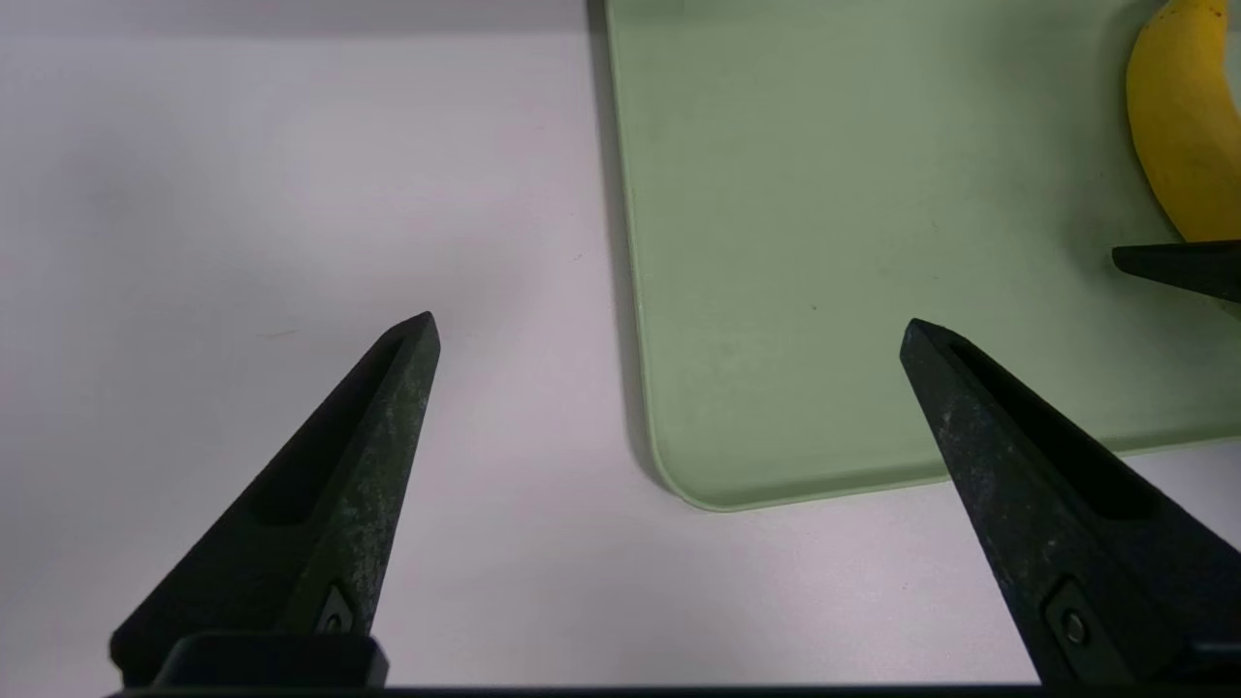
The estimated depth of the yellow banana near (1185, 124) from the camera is 30.4 centimetres.
